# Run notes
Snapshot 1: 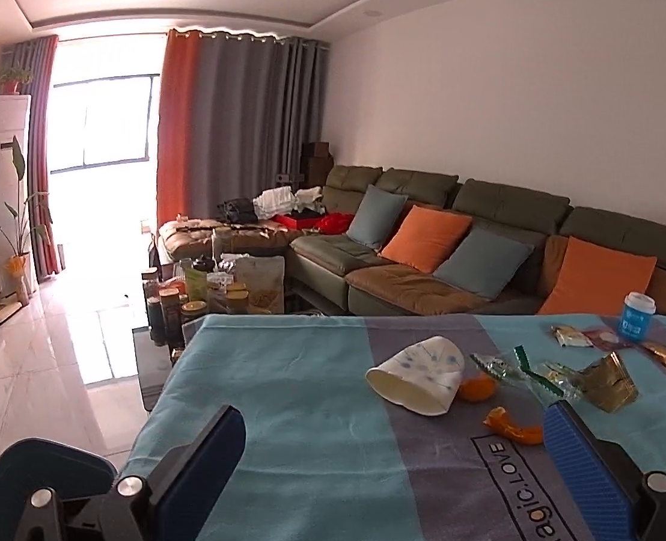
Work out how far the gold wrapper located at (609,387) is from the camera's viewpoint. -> Approximately 0.28 meters.
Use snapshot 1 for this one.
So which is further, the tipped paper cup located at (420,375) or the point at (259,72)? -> The point at (259,72).
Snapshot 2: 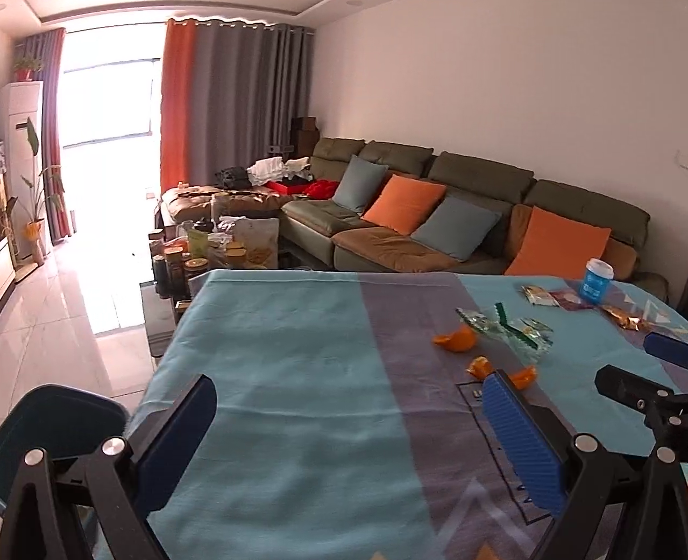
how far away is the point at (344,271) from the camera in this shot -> Approximately 1.88 meters.
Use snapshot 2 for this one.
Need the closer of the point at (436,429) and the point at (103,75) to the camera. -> The point at (436,429).
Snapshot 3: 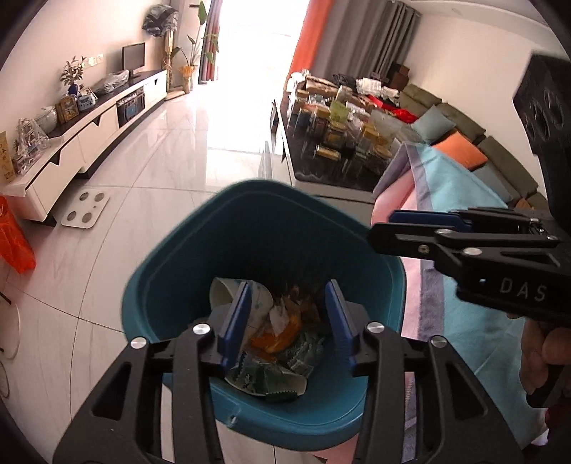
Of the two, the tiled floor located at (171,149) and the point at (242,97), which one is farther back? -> The point at (242,97).
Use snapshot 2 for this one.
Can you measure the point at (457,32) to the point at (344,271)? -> Approximately 1.95 meters.
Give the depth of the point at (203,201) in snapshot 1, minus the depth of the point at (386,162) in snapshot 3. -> 2.70 meters.
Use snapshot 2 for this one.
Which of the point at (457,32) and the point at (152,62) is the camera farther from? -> The point at (152,62).
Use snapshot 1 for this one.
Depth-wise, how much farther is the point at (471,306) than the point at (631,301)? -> Approximately 0.98 meters.
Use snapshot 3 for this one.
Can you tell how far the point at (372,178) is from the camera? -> Approximately 0.85 meters.
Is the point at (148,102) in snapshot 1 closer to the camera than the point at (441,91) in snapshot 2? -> No.
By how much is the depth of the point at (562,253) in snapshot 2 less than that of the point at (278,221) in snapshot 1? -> 1.69 meters.
